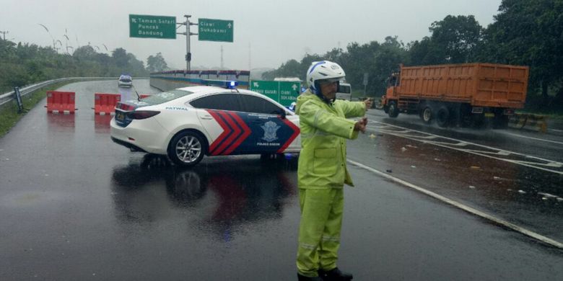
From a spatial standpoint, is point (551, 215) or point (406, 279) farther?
point (551, 215)

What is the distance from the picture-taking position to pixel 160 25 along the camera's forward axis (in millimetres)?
38000

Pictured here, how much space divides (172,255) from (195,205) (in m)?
1.94

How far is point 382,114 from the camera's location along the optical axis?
29.8 metres

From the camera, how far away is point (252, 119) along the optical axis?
9.77 m

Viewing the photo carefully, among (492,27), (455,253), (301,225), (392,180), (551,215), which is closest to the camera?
(301,225)

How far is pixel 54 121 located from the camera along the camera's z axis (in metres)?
16.4

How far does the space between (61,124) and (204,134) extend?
8.15m

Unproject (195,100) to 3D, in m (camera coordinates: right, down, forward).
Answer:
(-1.61, -0.75, 9.62)

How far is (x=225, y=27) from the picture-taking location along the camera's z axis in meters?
39.3

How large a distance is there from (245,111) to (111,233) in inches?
185

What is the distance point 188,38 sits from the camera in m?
37.4

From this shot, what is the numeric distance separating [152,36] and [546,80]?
2692 cm

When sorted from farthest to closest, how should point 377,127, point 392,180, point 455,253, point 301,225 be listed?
1. point 377,127
2. point 392,180
3. point 455,253
4. point 301,225

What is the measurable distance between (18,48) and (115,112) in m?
68.4

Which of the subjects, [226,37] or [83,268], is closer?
[83,268]

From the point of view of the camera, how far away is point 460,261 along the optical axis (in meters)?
5.16

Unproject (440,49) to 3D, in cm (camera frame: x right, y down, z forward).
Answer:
(1433, -822, 4597)

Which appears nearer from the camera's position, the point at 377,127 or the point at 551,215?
the point at 551,215

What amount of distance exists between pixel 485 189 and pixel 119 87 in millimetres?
46253

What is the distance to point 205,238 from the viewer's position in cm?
555

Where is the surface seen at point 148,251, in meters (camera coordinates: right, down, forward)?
(-1.32, 1.10, 5.05)

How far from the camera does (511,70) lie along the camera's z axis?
20.6 m
